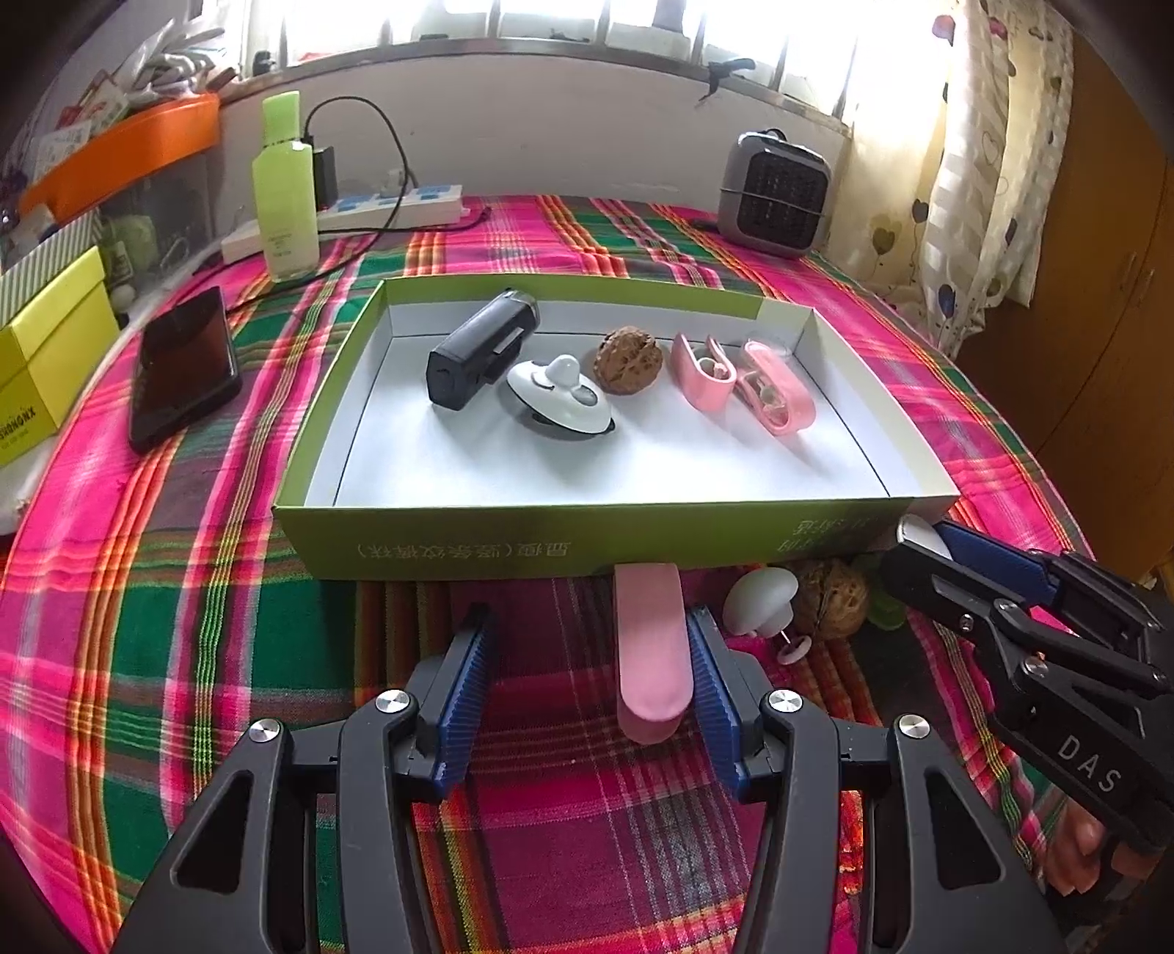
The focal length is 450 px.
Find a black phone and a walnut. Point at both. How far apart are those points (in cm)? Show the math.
Black phone: pixel (210, 379), depth: about 16.8 cm
Walnut: pixel (629, 359), depth: about 18.3 cm
Gap in the image plane: about 21.4 cm
Depth gap = 18.3 - 16.8 = 1.5 cm
Distance = sqrt(gap in the image plane^2 + depth gap^2) = sqrt(21.4^2 + 1.5^2) = 21.5 cm
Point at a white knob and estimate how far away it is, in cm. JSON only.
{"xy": [564, 369], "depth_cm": 16.2}
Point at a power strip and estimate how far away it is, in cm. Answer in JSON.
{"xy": [425, 207], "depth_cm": 33.2}
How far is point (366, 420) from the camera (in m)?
0.170
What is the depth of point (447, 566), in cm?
12.3
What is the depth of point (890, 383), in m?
0.262
